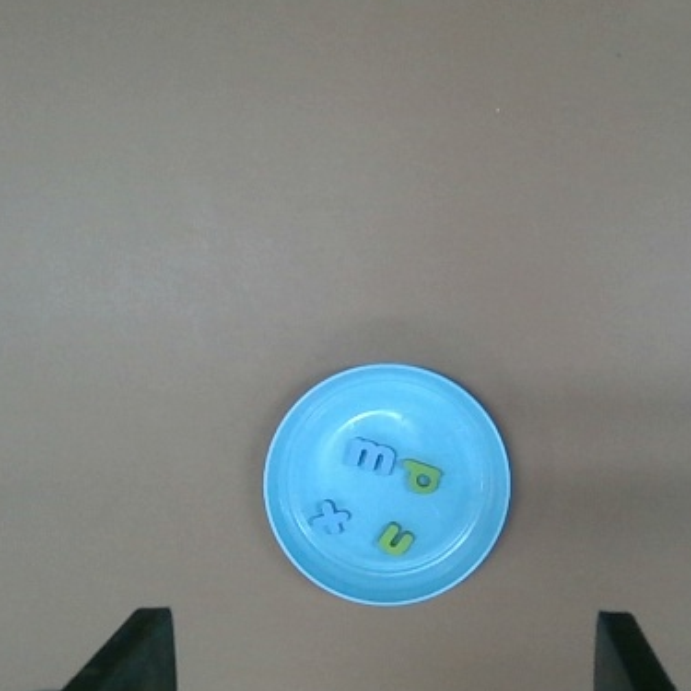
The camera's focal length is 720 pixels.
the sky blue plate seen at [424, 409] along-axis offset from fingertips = 0.44m
